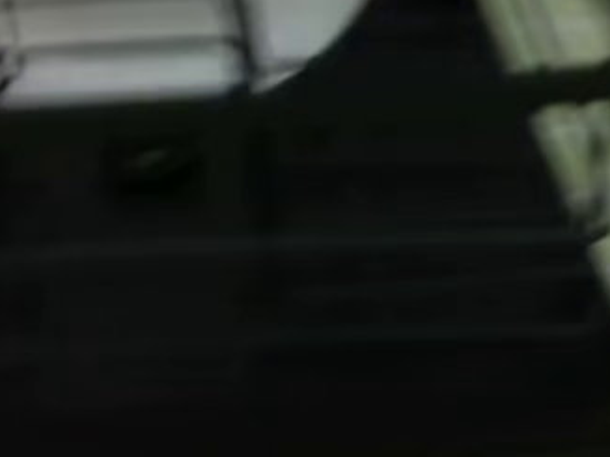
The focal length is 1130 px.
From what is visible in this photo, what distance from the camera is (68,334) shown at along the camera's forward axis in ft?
1.23

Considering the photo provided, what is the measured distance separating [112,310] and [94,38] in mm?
95

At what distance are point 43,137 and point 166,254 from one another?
0.452 feet

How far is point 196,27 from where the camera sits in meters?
0.40

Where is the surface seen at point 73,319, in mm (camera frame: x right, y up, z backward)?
(-77, -30, -380)

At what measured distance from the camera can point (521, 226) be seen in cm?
41.3

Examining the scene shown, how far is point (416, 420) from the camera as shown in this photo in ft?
1.16

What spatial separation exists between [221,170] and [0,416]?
130 mm

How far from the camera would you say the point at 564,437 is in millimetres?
347

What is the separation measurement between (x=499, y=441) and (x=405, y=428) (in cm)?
2.8

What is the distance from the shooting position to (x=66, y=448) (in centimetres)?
34.4

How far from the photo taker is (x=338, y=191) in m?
0.42

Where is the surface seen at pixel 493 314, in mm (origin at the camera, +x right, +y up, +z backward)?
(64, -29, -383)

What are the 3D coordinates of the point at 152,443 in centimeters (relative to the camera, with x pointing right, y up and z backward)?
(-4.6, -6.5, -34.6)

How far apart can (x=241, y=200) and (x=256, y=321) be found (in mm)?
59

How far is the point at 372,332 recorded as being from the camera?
1.235 feet

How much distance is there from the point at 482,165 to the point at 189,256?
0.12 meters

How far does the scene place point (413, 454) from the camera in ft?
1.13
